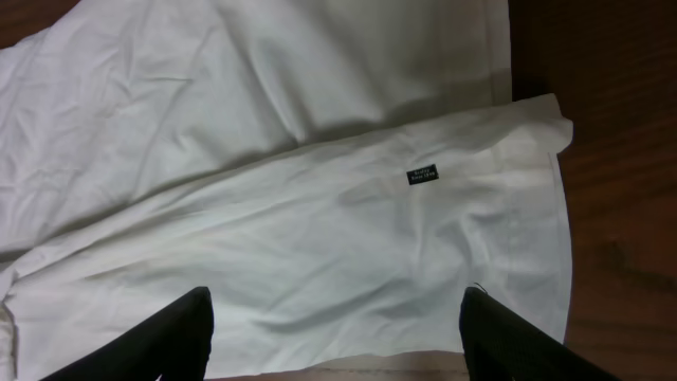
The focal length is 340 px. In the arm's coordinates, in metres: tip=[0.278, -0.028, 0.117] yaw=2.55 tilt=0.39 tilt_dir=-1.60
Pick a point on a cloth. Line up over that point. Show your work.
Cloth: pixel (336, 253)
Where the gripper would land: (379, 224)
Error right in the image ≈ -0.028 m
Error up in the image ≈ -0.021 m
Image right, in the arm's axes = (cos(yaw), sin(yaw)) = (cos(2.55), sin(2.55)) = (-0.830, 0.558)
Image up, in the arm's axes = (-sin(yaw), cos(yaw)) = (-0.558, -0.830)
Move = error right × image right + error up × image up = -0.028 × (-0.830, 0.558) + (-0.021) × (-0.558, -0.830) = (0.035, 0.002) m
Target = tip + move = (0.278, -0.028) + (0.035, 0.002) = (0.313, -0.026) m
Distance to move = √(0.035² + 0.002²) = 0.035 m
Lined up before the move (within 0.02 m)? 0.035 ≥ 0.02, so no
